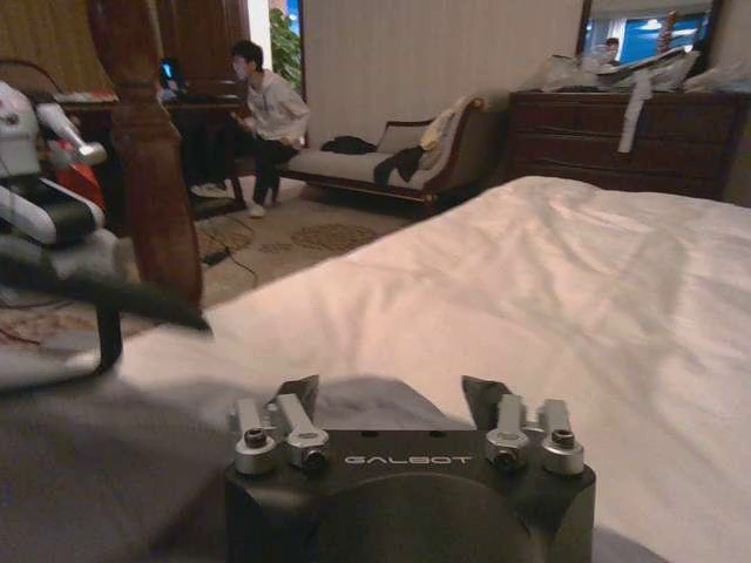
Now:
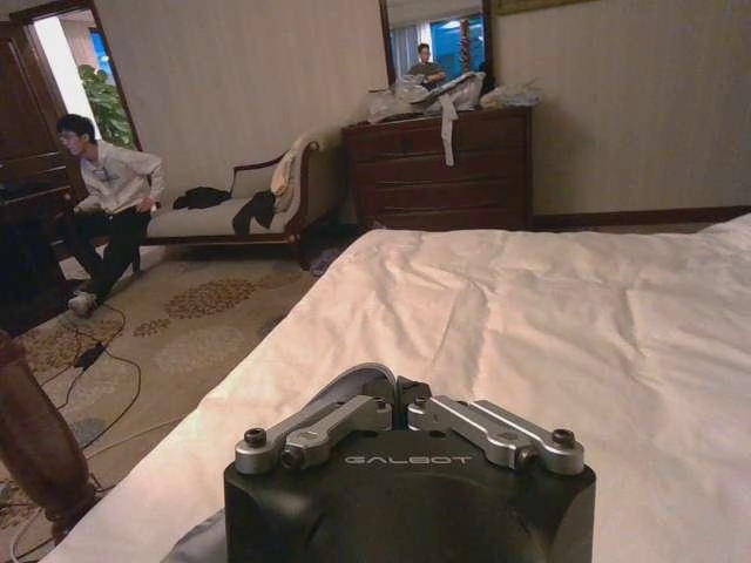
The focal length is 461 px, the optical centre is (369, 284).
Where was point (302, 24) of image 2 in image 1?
out of view
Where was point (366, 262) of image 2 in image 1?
[528, 196]
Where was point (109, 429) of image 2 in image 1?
hidden
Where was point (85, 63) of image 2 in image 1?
[276, 7]
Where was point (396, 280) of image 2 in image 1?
[562, 216]
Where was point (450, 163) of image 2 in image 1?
[626, 150]
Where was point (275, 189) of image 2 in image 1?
[425, 143]
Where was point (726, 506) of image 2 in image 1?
out of view
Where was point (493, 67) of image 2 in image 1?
[710, 50]
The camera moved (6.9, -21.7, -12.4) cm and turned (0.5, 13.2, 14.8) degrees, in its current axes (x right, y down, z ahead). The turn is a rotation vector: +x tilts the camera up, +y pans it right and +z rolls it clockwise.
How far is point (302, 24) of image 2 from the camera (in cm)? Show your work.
In image 1: out of view, so can't triangulate
Depth by eye ≈ 321.9 cm
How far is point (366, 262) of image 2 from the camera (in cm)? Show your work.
In image 1: (528, 196)
Lens distortion: small
Corrected for the turn = (528, 196) rotated by (-0.5, -13.2, -14.8) degrees = (392, 181)
Parallax in y = 181 - 262 = -81 px
Pixels from centre = 181 - 284 = -103 px
Depth = (focal length * move down - pixels from centre * move ahead) / parallax = (461 * (-21.7) - (-103) * (-12.4)) / (-81) = (-10003.7 - 1277.2) / (-81) = -11280.9 / (-81) = 139.3 cm
